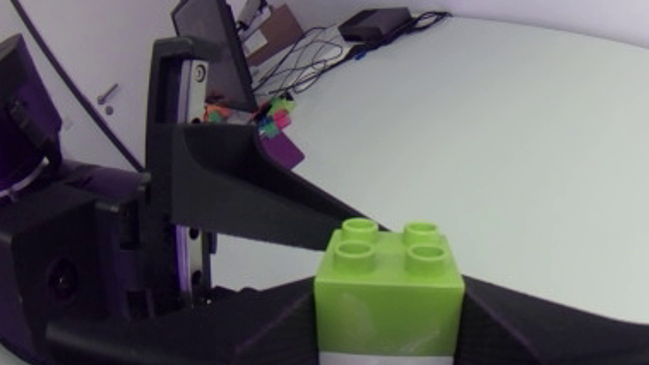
Prompt: Compare the depth of pixel <137, 113> and the lime brick @ <389, 288>. Which is farther?
Response: Pixel <137, 113>, it's more distant.

Prompt: Depth comparison between pixel <452, 158> and pixel <411, 67>: which is farther?
Response: Pixel <411, 67> lies farther out.

Prompt: Could you estimate how far pixel <127, 112> is from the camera?
Response: About 2.24m from the camera.

Prompt: Need to know the nearer one: pixel <353, 143> or pixel <269, 47>.
Response: That would be pixel <353, 143>.

